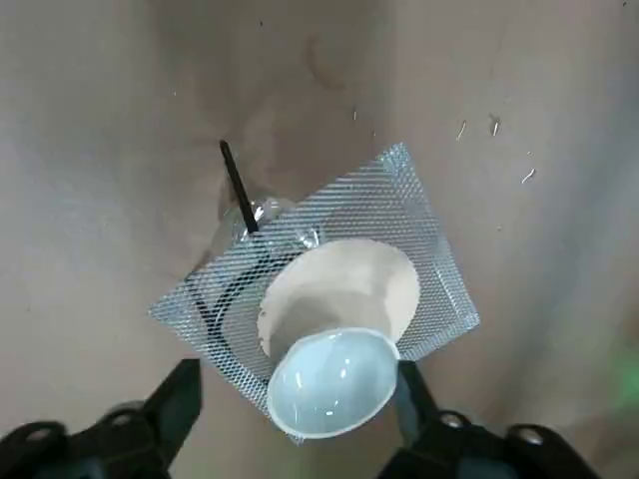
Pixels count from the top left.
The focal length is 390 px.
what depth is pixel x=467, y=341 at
About 0.447 m
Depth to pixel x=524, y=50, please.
About 0.304 m
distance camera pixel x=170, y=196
About 0.268 m
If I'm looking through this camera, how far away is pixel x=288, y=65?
About 0.255 m
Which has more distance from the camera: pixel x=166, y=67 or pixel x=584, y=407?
Pixel x=584, y=407
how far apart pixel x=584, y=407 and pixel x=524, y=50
About 0.591 m
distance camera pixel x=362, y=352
About 0.176 m
